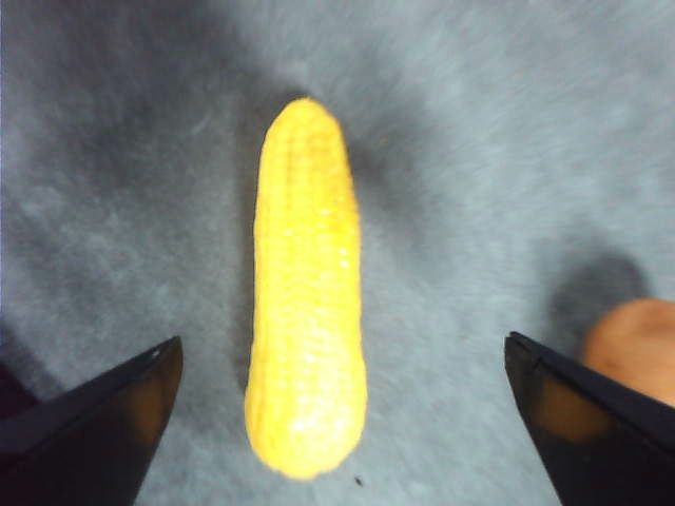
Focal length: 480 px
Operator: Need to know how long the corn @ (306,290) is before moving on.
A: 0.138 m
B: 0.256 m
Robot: A
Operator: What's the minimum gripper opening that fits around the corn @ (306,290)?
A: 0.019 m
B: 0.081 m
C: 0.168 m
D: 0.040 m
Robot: D
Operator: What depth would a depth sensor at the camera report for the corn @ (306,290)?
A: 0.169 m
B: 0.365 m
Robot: A
